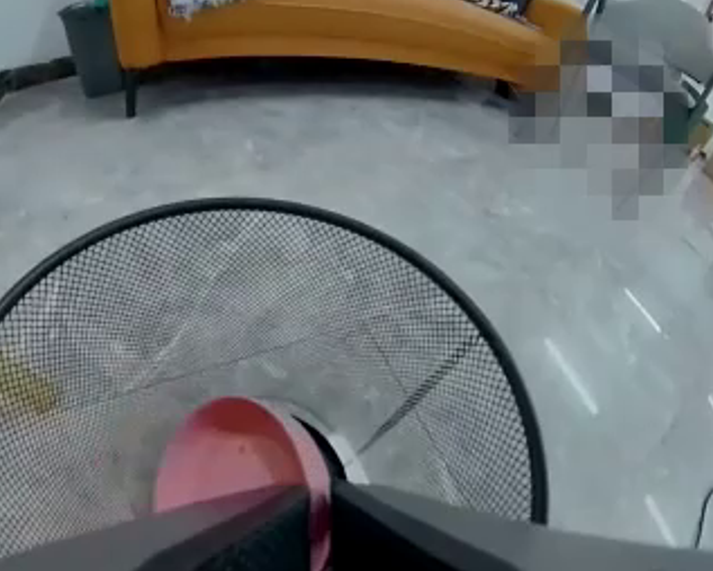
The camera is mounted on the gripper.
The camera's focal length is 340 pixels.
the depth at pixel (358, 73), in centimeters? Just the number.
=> 130.1
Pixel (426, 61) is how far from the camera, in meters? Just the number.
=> 1.007
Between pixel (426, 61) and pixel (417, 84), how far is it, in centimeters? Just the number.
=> 38.0
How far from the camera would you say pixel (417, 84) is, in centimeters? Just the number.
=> 136.0
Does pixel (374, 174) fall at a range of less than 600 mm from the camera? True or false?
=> False
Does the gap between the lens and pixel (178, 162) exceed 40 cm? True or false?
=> True
